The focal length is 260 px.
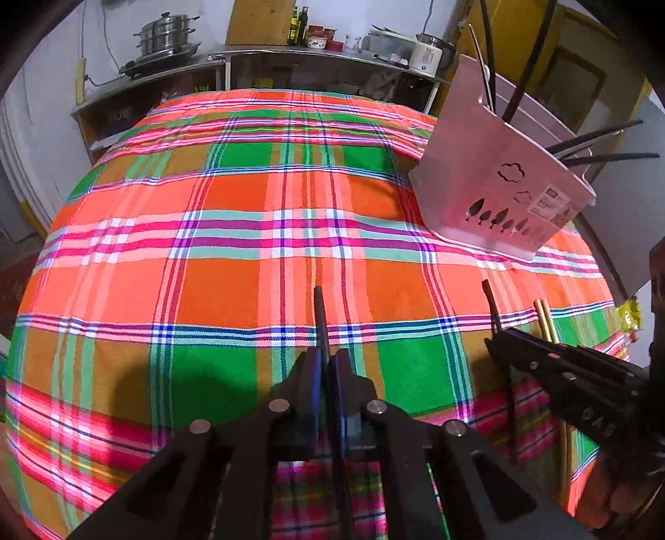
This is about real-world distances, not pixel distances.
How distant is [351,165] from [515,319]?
190mm

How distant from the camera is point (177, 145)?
194 mm

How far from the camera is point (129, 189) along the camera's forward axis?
0.513 feet

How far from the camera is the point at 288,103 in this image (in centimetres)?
31.1

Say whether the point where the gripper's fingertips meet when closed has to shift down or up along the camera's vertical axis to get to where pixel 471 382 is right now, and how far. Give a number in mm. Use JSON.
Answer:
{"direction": "down", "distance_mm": 21}

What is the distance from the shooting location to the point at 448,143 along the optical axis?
0.527 feet

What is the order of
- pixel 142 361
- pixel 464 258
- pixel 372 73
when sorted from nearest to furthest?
pixel 142 361
pixel 464 258
pixel 372 73

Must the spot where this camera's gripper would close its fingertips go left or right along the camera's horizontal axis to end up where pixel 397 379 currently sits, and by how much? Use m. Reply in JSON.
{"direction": "right", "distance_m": 0.036}

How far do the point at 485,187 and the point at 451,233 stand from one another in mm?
51

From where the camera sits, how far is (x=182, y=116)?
0.798 ft

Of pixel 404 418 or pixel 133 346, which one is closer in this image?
pixel 404 418

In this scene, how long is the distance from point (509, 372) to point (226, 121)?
36.0 cm

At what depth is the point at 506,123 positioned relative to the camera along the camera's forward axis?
3.91 inches

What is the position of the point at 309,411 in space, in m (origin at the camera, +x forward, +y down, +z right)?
(0.077, 0.040, -0.007)

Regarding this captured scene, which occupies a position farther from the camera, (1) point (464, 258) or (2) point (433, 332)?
(1) point (464, 258)

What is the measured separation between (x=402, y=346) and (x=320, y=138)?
0.686 feet

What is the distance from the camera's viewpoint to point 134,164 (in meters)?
0.173

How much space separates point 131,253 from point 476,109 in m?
0.249

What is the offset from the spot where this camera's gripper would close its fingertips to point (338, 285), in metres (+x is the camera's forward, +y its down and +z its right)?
(0.016, -0.037, 0.005)

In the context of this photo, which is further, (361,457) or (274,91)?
(274,91)

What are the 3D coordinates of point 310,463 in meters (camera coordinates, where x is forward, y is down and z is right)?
(0.098, 0.079, -0.009)

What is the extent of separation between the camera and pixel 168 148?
0.190 meters

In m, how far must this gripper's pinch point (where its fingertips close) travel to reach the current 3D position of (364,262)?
0.063

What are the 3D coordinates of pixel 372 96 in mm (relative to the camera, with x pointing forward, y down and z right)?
(1197, -1166, 255)

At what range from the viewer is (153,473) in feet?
0.140

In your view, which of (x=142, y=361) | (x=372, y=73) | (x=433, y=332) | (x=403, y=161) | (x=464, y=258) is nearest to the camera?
(x=142, y=361)

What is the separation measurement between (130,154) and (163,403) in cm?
25.7
